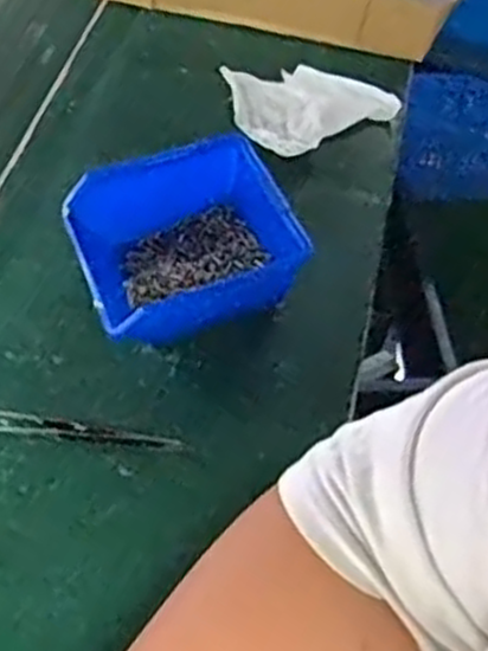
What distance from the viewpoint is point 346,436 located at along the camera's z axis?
444 mm

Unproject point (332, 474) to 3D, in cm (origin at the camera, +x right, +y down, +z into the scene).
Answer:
(4.0, 6.8, 42.8)

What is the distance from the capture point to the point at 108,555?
0.499m

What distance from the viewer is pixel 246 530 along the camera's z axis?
431mm

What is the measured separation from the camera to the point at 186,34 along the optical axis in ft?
2.533

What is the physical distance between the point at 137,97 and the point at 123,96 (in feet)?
0.040

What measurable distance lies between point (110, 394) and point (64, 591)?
11.9 centimetres

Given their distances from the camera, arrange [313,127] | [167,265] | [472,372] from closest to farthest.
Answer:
[472,372] → [167,265] → [313,127]

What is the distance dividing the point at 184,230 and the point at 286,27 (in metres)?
0.246

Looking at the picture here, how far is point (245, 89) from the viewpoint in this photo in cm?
71.8

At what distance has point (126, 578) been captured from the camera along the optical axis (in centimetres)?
49.5

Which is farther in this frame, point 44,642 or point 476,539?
point 44,642

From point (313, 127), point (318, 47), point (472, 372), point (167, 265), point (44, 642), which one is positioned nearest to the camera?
point (472, 372)

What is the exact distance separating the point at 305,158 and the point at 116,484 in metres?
0.297

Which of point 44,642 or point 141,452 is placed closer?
point 44,642

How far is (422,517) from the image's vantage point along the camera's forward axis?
39.3cm

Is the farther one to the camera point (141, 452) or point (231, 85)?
point (231, 85)

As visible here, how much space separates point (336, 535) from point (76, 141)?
0.408m

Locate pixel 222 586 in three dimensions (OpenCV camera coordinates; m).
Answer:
(-0.011, 0.116, 0.418)

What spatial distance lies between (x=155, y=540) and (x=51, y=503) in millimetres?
63

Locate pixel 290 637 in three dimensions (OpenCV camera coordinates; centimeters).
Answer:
(1.9, 13.2, 40.2)

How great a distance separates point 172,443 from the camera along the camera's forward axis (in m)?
0.532

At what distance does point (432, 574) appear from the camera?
0.392 m
